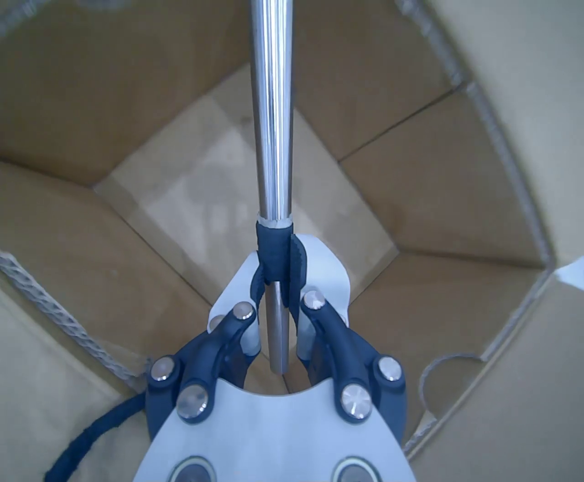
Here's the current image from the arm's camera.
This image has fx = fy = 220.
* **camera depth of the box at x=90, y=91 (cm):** 12
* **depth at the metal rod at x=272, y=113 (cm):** 8
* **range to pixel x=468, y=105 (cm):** 13
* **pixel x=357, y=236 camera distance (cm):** 28
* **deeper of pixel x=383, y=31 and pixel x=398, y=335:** pixel x=398, y=335
